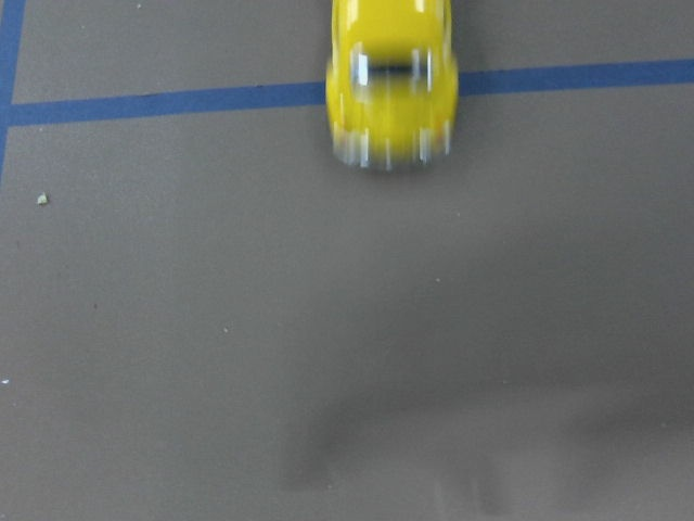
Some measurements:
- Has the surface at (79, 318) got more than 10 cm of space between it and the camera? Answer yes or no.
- Yes.
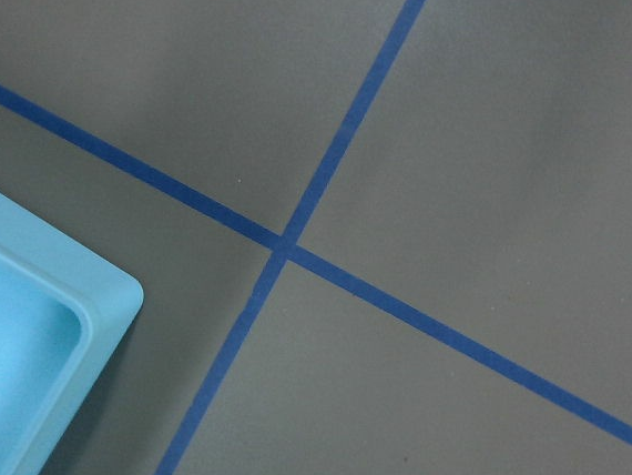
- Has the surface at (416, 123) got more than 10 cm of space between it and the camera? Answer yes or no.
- Yes.
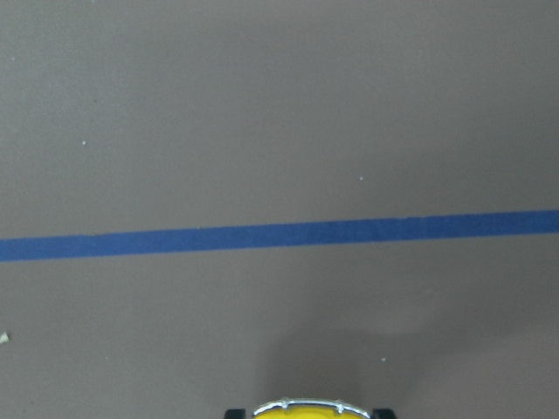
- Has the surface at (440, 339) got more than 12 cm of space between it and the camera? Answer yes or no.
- Yes.
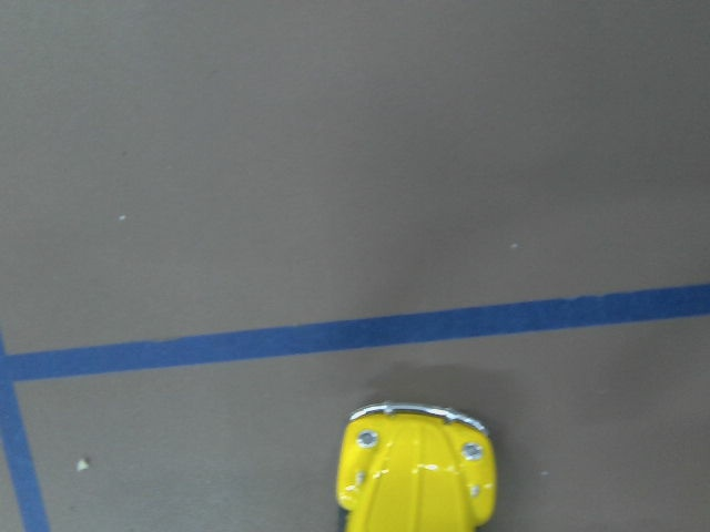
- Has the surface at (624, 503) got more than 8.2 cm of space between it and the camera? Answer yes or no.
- Yes.
